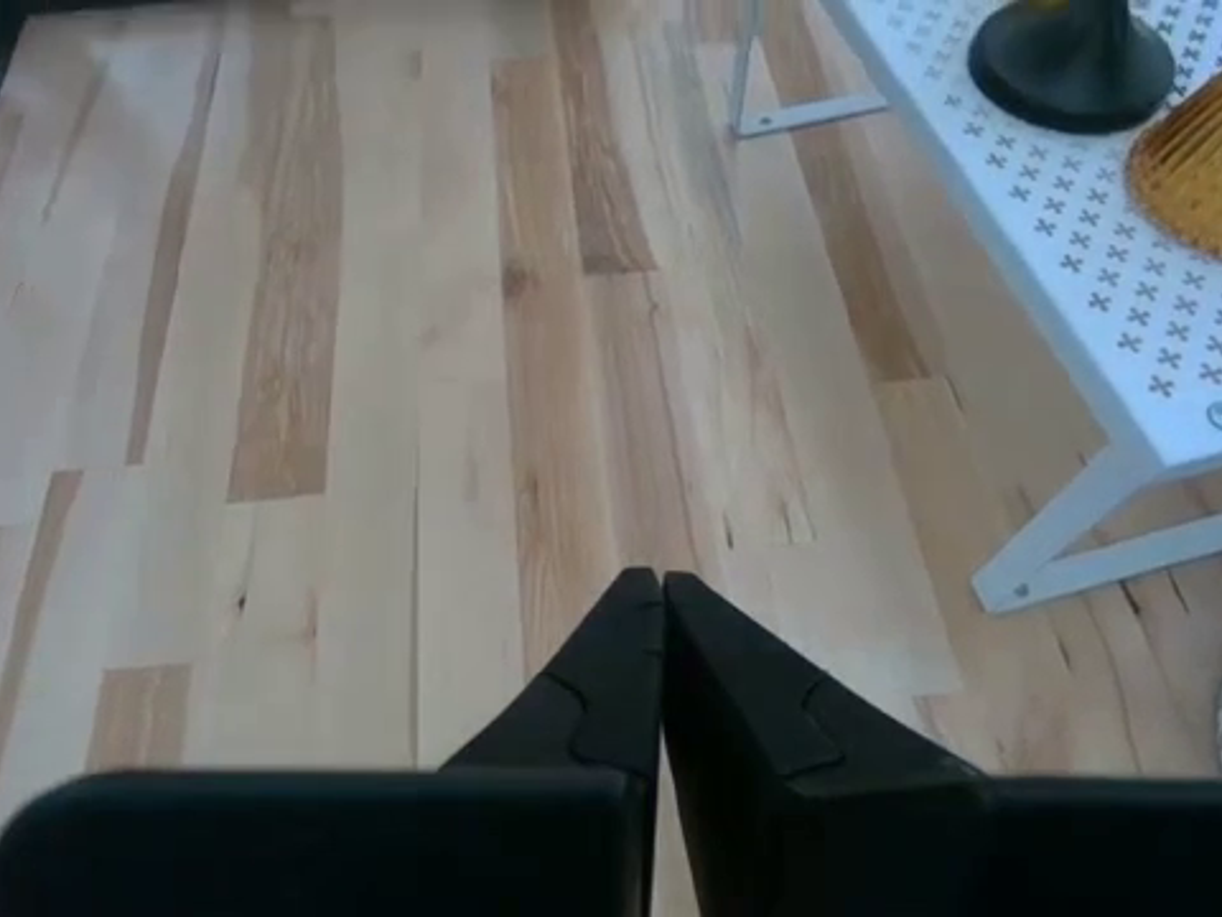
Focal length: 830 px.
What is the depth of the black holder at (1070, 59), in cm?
27.7
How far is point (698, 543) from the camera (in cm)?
36.4
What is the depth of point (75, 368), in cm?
42.4
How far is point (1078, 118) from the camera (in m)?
0.279
